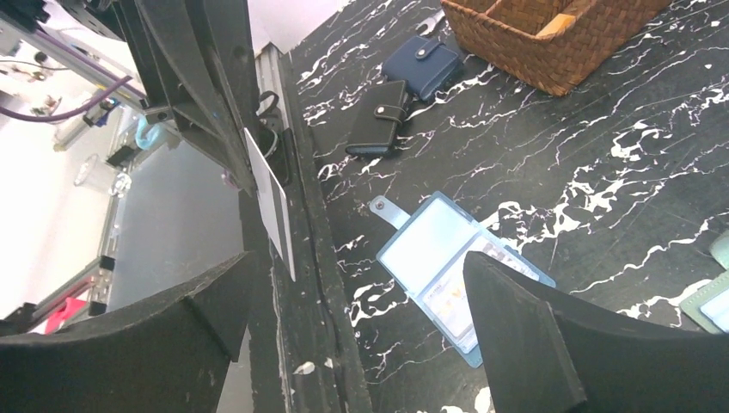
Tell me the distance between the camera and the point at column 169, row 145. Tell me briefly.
Looks like 90.7 cm.
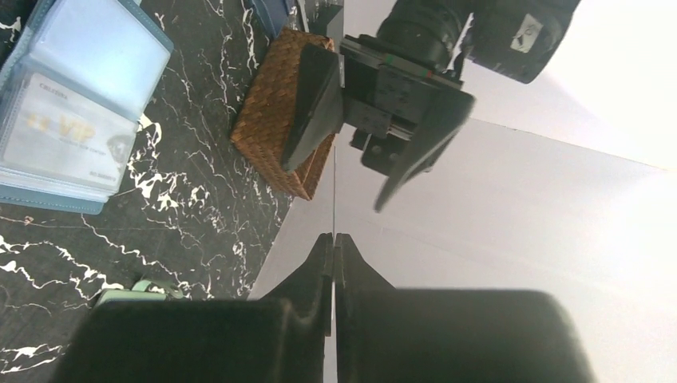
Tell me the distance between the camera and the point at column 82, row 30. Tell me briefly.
Looks like 21.8 cm.
